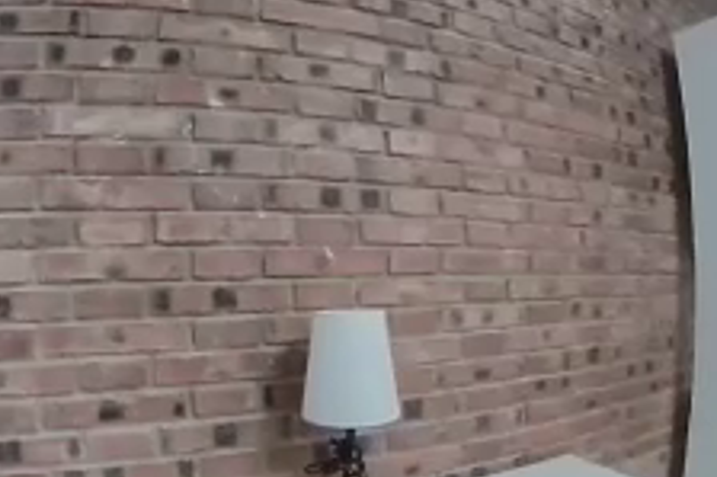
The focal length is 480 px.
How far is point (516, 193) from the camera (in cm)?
101.9
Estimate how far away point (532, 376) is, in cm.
104.9
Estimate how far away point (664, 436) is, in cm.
126.9
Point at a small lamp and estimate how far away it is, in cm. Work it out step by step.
Position in the image: (350, 379)
Endpoints: (312, 424), (392, 424)
Apparent size = 392 - 312 = 80 px
Physical size ≈ 12.0 cm
Depth = focal length · physical size / apparent size = 480 · 12.0 / 80 = 72.0 cm
